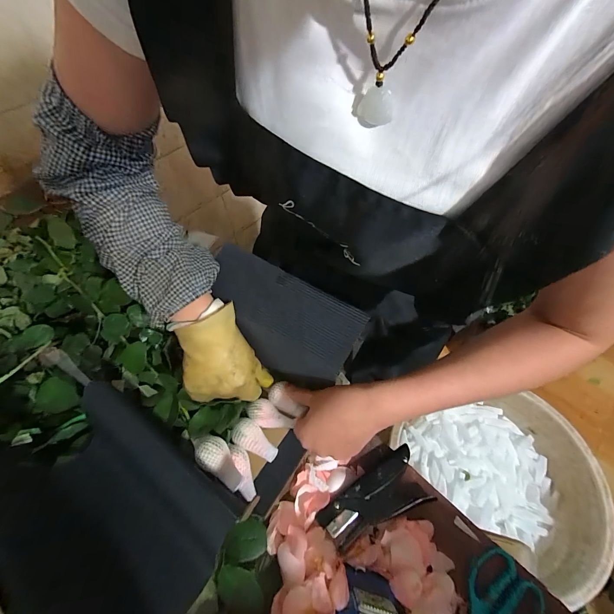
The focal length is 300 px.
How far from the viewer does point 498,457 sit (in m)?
0.94

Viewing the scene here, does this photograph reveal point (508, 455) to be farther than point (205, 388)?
Yes

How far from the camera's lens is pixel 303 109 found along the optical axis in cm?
18.6

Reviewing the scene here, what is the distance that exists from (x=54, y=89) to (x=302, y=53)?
0.25m

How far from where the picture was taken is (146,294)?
0.33 metres

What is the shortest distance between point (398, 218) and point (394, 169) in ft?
0.10

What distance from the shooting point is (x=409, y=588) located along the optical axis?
35.0 cm

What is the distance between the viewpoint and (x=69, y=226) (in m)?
0.57

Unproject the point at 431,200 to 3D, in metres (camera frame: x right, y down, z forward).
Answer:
(0.078, -0.067, 0.190)

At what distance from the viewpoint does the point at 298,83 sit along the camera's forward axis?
0.18 metres

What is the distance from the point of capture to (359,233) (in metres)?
0.22

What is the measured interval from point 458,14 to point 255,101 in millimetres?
116

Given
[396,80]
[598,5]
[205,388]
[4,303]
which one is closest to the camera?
[598,5]

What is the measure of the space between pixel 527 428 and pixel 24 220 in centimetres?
155.1

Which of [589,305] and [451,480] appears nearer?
[589,305]

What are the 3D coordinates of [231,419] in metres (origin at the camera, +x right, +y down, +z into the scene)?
(-0.091, 0.136, 0.365)

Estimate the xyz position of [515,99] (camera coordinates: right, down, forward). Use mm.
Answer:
(103, -102, 150)

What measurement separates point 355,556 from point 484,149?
0.43m

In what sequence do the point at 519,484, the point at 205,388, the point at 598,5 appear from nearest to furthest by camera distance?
the point at 598,5, the point at 205,388, the point at 519,484

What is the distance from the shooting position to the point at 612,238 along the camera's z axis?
0.14 metres

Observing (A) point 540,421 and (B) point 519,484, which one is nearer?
(B) point 519,484

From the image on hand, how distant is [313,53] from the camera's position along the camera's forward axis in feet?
0.55

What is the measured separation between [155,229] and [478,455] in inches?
41.56
